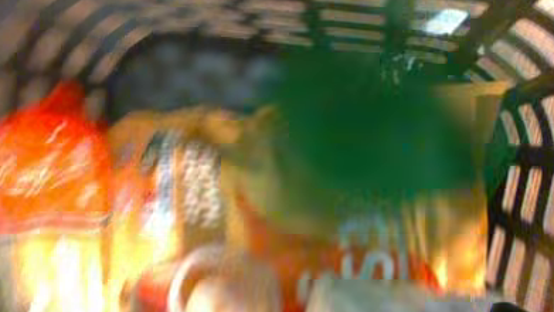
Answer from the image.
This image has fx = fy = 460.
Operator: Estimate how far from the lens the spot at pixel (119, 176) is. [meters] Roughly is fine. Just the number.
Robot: 0.21
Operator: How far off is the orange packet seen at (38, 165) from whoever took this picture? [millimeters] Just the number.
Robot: 200
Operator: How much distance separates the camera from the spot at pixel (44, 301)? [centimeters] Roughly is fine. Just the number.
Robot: 21
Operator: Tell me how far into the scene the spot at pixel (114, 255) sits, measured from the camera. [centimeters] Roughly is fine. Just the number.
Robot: 21
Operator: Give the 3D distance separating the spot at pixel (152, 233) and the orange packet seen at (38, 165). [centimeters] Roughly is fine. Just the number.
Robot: 6
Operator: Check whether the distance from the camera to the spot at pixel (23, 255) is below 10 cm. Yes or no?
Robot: No.
